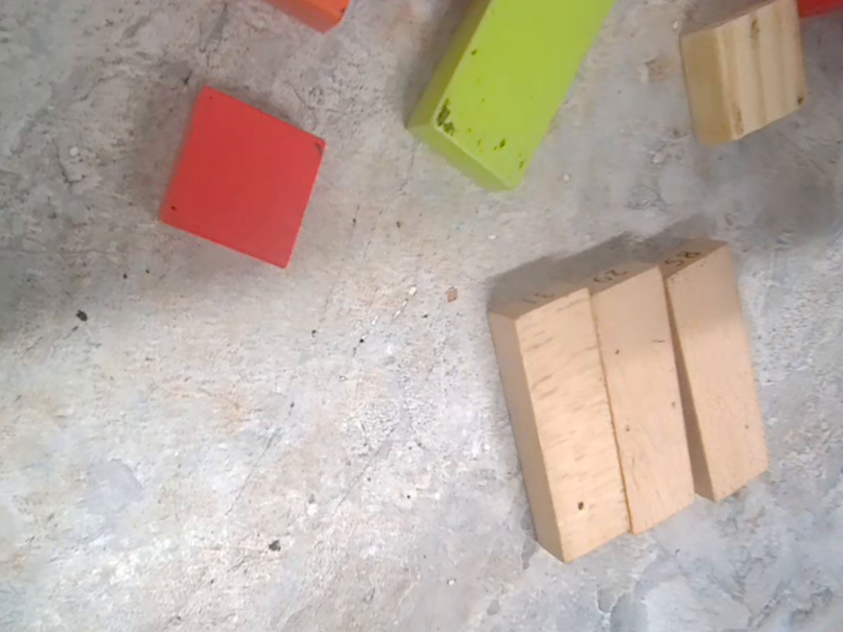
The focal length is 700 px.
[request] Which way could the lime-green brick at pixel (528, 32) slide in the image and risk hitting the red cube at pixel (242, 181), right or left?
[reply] Left.
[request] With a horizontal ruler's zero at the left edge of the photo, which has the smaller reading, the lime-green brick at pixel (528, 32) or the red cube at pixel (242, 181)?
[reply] The red cube.
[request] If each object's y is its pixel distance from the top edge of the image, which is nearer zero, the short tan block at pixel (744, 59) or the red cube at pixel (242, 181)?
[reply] The short tan block.
